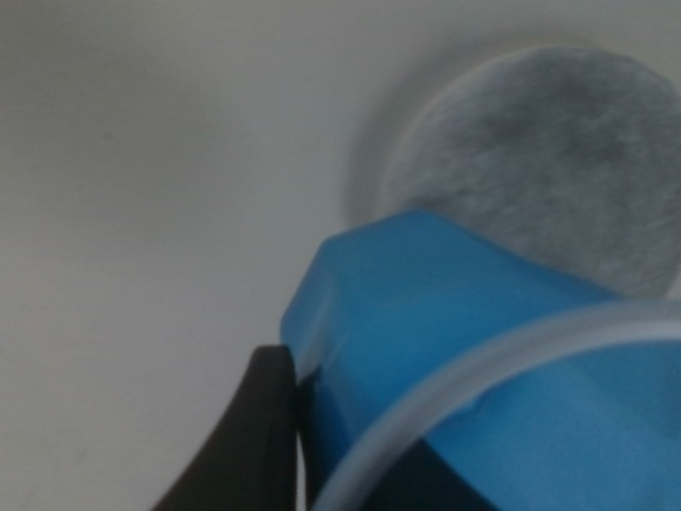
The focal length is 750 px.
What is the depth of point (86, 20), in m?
0.183
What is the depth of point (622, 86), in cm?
20.7
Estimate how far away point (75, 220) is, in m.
0.192
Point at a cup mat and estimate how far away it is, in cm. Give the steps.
Pixel: (552, 164)
Edge pixels: (521, 255), (586, 48)
Apparent span = sqrt((586 - 521)^2 + (255 - 48)^2) = 217 px
Real span: about 5.9 cm
Depth = focal length * real span / apparent span = 750 * 5.9 / 217 = 20.4 cm
